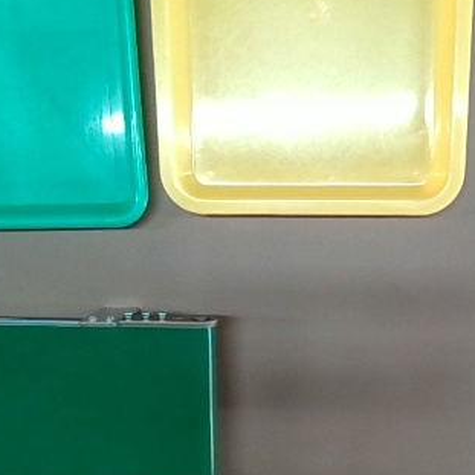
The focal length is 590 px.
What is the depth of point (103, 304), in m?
0.564
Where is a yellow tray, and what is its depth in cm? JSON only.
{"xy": [313, 67], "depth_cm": 51.8}
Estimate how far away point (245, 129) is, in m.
0.530
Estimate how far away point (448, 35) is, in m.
0.503
